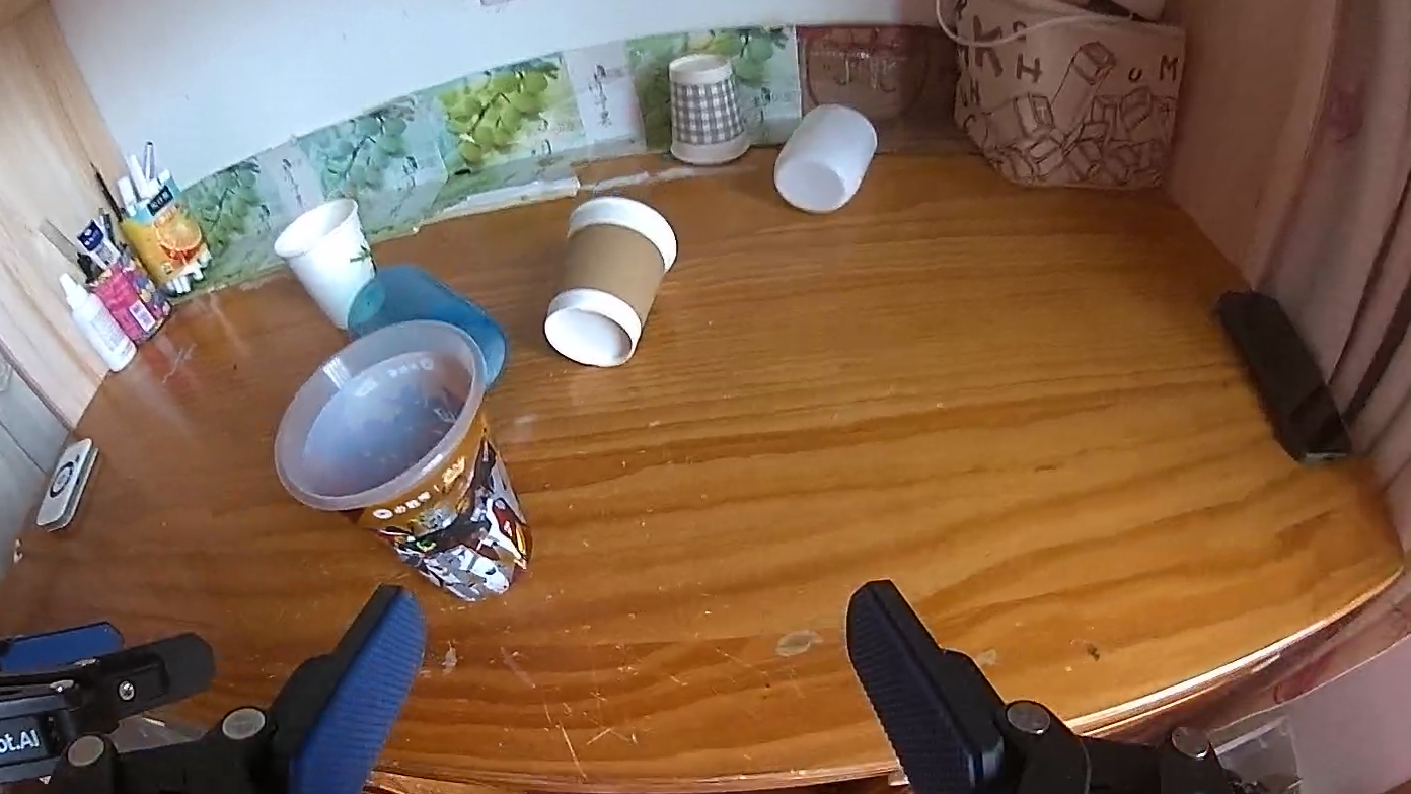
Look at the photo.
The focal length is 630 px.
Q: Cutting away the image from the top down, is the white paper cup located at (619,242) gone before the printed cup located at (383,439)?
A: yes
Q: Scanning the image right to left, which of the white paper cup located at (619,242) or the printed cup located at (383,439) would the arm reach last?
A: the printed cup
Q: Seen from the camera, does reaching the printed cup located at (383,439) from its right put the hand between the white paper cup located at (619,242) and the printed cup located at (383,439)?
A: yes
